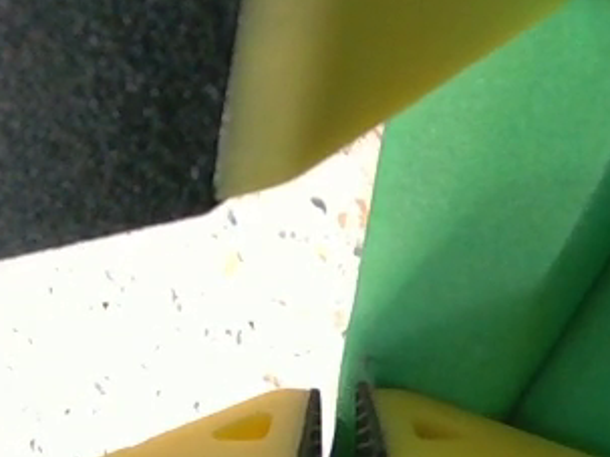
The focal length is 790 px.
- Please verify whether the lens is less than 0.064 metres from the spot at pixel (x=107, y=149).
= yep
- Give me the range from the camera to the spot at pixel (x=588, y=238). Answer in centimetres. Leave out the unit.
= 6.9
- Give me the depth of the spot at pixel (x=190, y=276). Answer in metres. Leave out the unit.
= 0.128
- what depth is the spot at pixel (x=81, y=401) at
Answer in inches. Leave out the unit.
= 6.7
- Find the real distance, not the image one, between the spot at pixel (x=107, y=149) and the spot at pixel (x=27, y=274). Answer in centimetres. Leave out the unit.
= 14.6
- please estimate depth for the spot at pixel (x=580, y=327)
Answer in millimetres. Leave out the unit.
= 73
